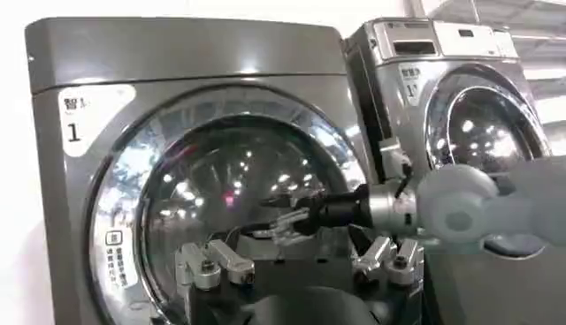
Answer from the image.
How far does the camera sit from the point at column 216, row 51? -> ~61.9 cm
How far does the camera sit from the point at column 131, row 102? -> ~53.8 cm
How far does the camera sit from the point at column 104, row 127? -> ~51.8 cm
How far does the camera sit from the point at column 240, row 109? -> ~59.4 cm
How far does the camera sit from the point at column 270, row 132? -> ~63.1 cm
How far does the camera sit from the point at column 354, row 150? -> ~69.1 cm
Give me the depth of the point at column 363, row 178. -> ~68.2 cm
